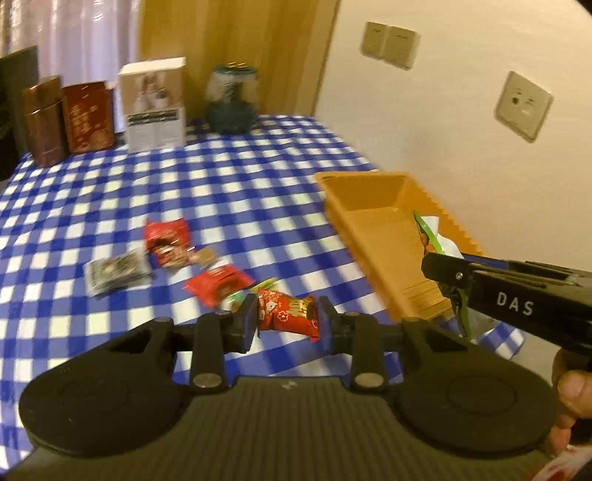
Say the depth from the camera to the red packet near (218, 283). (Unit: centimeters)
29.7 cm.
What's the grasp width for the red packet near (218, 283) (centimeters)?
3.6 cm.
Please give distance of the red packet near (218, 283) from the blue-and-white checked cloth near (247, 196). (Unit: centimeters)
20.4 cm.
